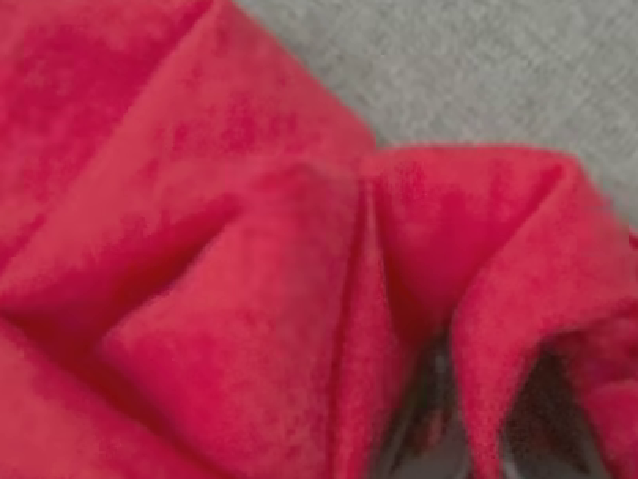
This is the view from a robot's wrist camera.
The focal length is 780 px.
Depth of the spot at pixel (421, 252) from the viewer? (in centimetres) 9.2 centimetres, roughly.
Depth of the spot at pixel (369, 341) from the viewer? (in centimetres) 8.8 centimetres, roughly.
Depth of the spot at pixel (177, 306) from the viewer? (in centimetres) 8.9 centimetres, roughly.
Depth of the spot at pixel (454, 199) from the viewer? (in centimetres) 9.0 centimetres, roughly.
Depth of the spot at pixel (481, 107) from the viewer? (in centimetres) 10.9 centimetres, roughly.
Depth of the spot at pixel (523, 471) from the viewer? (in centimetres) 7.2 centimetres, roughly.
